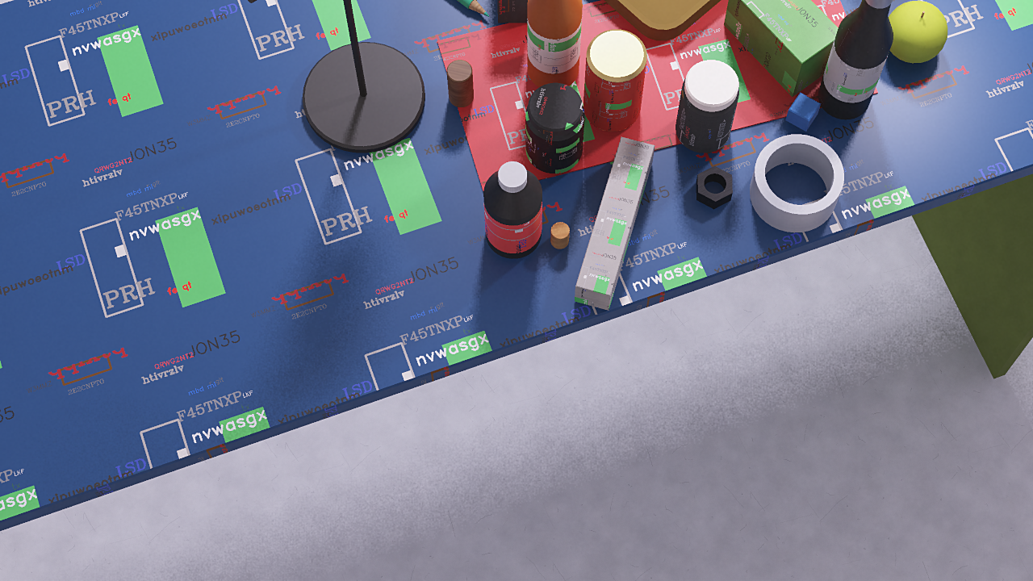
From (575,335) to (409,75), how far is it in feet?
2.97

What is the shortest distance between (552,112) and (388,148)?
0.702 ft

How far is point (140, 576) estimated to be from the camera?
2.68 meters

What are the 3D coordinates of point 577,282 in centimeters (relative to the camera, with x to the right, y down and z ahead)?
(6.5, -0.9, 187.7)

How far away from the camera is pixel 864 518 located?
2710mm

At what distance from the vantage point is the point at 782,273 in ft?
9.41

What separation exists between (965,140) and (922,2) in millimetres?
166

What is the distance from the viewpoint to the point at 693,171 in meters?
1.98

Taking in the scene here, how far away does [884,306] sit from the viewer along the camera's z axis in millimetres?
2846

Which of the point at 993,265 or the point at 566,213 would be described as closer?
the point at 566,213

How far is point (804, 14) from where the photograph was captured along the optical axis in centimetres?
196.3

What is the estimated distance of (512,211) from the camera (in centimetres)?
183.6

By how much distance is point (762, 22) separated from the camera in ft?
6.43

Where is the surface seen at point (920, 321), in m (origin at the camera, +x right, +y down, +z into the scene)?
(0.655, 0.050, 2.836)

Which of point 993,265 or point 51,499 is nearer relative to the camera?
point 51,499

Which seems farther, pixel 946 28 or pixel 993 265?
pixel 993 265

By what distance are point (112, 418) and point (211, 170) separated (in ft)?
1.01
